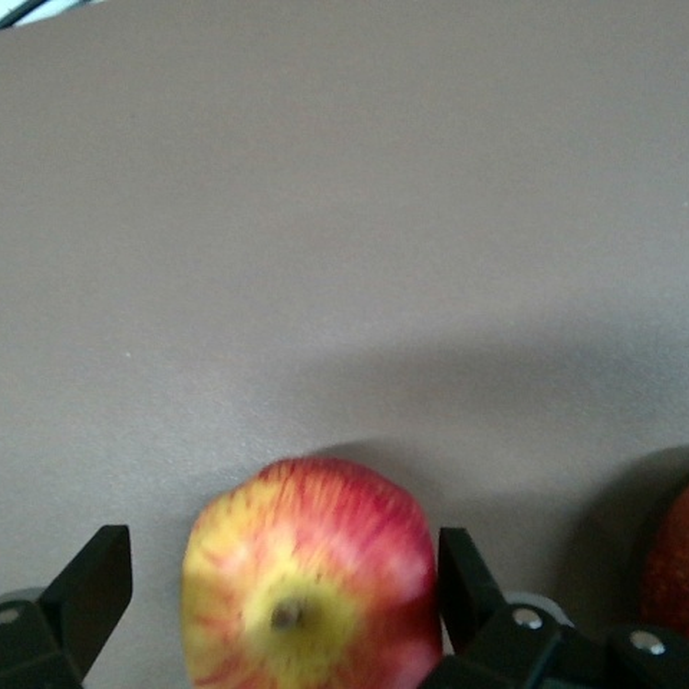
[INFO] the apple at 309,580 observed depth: 12.4 cm
